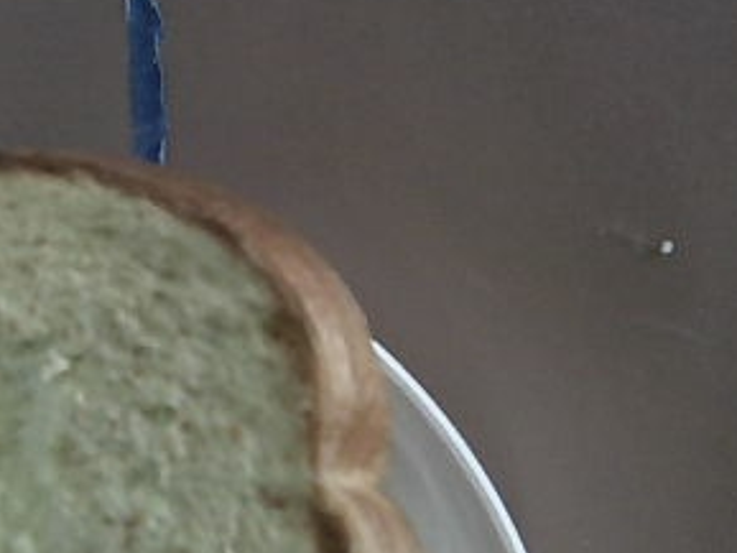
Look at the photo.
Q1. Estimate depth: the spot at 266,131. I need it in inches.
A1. 10.7 in

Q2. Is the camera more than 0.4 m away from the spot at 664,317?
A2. No

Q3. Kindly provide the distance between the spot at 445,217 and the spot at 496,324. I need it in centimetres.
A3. 2.5 cm

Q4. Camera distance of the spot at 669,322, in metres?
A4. 0.249 m

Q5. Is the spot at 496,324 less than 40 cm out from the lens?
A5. Yes

